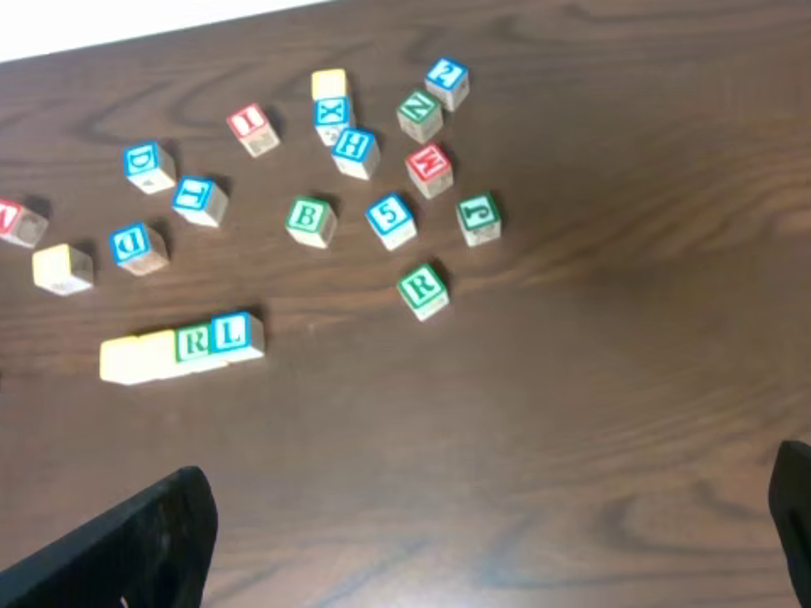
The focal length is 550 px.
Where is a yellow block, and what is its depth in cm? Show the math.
Location: (122, 369)
Opposite edges: (119, 338), (128, 384)
Apparent size = √((128 - 119)² + (384 - 338)²) = 47 px
True size ≈ 3.8 cm
Distance = focal length · true size / apparent size = 550 · 3.8 / 47 = 44.5 cm
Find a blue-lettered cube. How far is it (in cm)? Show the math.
Location: (355, 152)
Opposite edges: (349, 175), (364, 130)
Apparent size = √((364 - 349)² + (175 - 130)²) = 47 px
True size ≈ 4.1 cm
Distance = focal length · true size / apparent size = 550 · 4.1 / 47 = 48.0 cm
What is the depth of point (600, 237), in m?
0.475
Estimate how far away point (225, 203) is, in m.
0.496
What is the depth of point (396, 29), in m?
0.554
